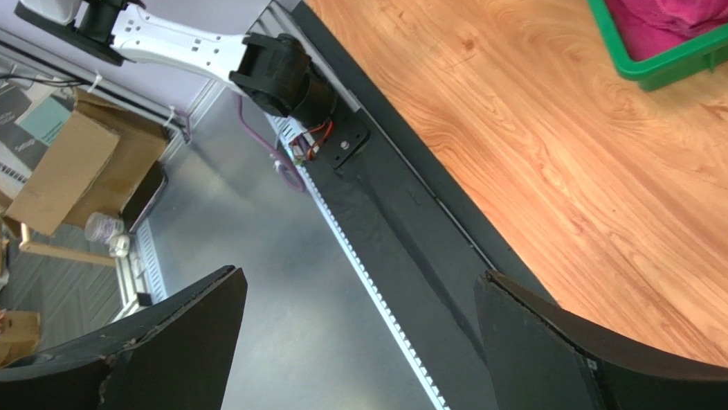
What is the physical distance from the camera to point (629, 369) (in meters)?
0.062

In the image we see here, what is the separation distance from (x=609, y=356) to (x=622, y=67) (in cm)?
37.1

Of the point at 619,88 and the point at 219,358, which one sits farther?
the point at 619,88

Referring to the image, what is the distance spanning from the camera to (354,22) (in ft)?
2.223

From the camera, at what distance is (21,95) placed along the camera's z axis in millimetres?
776

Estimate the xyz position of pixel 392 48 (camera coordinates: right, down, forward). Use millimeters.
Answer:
(39, -215, 617)

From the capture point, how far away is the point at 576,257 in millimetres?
406

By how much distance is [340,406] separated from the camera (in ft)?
1.657

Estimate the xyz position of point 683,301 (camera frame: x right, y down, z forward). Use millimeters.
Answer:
(255, 77, 351)

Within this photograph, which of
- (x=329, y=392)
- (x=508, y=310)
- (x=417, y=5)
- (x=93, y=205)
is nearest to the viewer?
(x=508, y=310)

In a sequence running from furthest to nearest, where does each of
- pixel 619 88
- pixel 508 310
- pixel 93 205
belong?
pixel 93 205
pixel 619 88
pixel 508 310

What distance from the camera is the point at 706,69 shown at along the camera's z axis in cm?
38.5

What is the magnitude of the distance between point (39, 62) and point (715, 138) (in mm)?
881

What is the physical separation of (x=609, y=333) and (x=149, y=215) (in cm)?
93.6

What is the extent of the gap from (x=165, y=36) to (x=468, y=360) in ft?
1.721

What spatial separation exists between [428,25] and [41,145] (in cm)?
73.7

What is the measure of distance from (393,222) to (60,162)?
64.1 centimetres

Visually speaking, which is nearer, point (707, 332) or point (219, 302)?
point (219, 302)

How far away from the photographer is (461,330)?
0.447 m

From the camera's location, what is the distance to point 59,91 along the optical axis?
0.795 m

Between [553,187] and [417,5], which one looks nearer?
[553,187]

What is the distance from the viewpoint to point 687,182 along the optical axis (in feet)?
1.219

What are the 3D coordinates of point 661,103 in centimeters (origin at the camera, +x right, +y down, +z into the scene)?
(26.6, -9.1, 39.9)
